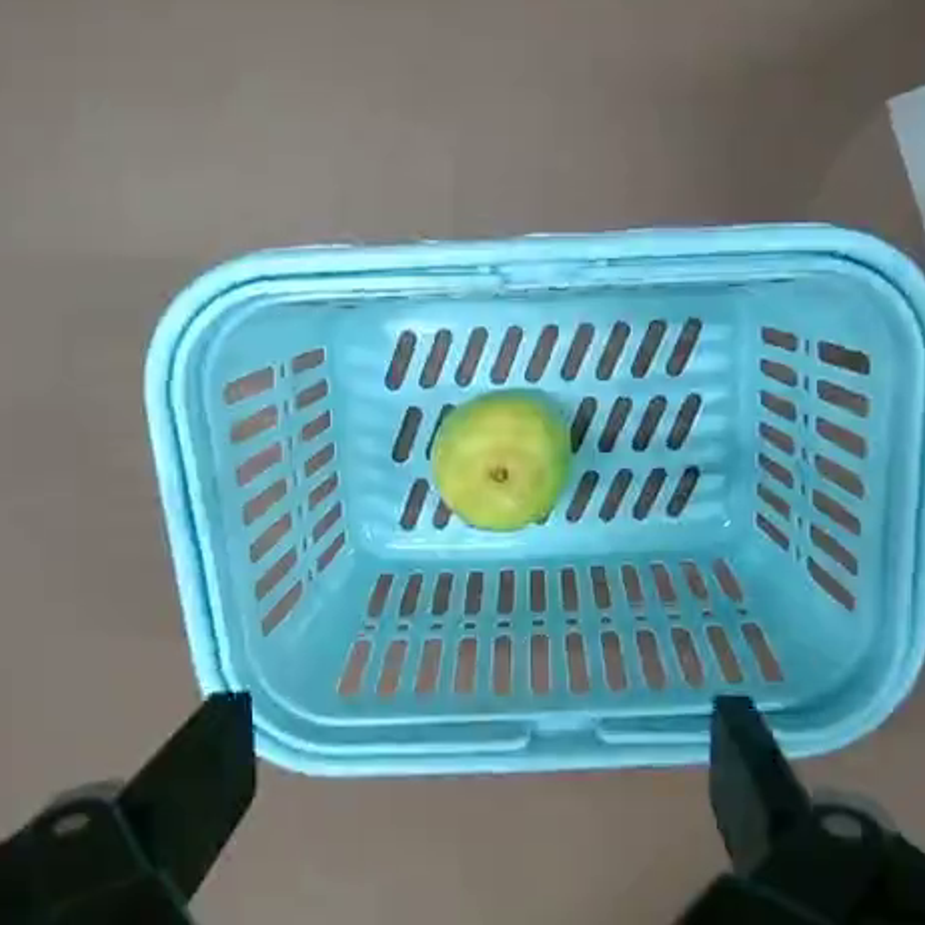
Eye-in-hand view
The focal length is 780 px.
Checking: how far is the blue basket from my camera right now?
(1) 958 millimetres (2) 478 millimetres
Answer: 2
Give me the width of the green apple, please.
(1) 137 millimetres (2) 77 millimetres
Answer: 2
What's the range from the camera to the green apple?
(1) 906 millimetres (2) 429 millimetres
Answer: 2
